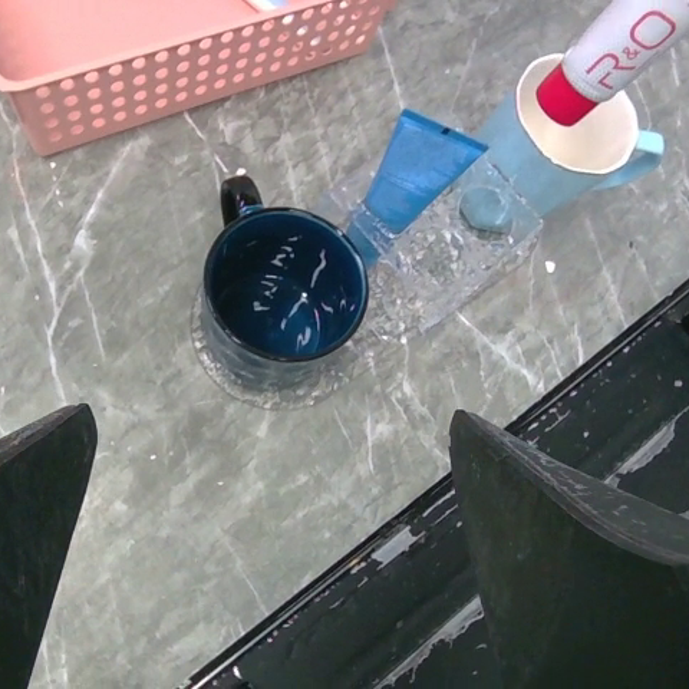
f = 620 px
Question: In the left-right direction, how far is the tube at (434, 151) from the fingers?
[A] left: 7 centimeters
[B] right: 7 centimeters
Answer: [B] right: 7 centimeters

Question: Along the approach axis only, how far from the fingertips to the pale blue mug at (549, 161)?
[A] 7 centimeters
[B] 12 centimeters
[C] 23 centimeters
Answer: [C] 23 centimeters

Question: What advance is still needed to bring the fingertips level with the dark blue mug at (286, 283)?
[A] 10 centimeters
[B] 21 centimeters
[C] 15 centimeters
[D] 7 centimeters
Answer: [B] 21 centimeters

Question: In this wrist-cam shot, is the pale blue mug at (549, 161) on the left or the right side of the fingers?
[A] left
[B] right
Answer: [B] right

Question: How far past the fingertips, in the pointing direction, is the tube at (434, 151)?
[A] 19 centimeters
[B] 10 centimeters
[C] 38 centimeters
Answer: [A] 19 centimeters

